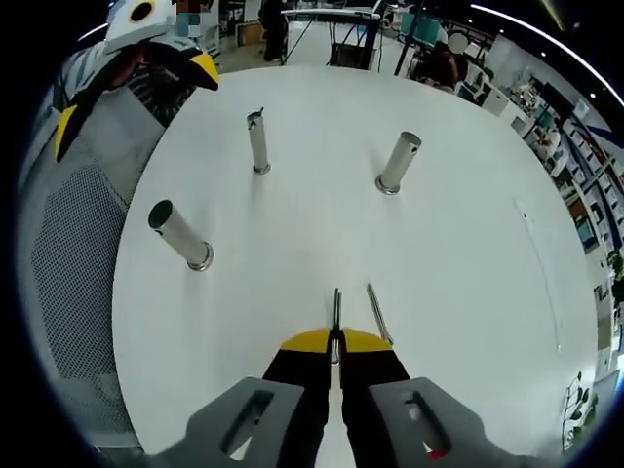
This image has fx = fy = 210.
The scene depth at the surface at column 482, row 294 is 0.162 m.
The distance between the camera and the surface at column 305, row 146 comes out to 0.220 m.
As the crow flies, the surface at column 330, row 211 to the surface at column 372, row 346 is 0.123 m.
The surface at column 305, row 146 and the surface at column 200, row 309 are 0.197 m apart.
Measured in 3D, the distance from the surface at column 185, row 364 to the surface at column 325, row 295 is 0.124 m.
